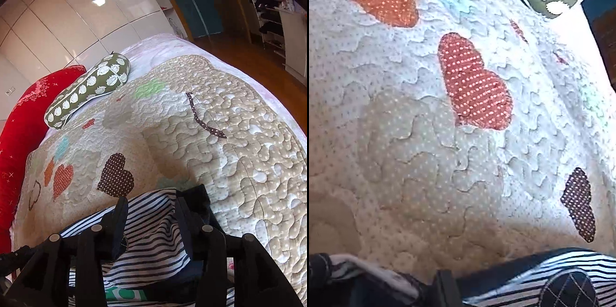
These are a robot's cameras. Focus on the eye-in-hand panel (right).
From the camera, how far is pixel (335, 233)?

5.8 in from the camera.

From the camera, how far is pixel (442, 175)?

8.4 in from the camera.

From the camera, how far is pixel (353, 125)?

7.1 in from the camera.

From the camera, how far is pixel (492, 228)?

8.9 in from the camera.

